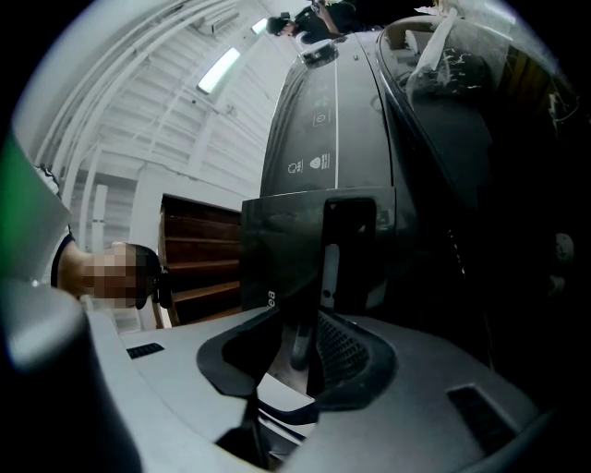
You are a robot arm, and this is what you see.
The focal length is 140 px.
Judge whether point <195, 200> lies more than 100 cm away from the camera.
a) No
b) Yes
b)
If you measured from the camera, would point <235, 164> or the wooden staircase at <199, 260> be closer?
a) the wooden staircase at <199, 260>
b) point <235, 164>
a)
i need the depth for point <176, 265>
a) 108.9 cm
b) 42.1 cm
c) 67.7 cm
a)
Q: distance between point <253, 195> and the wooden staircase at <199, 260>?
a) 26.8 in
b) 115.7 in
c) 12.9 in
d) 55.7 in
d)
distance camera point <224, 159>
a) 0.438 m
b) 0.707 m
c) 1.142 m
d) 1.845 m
d)
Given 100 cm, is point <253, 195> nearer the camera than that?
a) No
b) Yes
a)
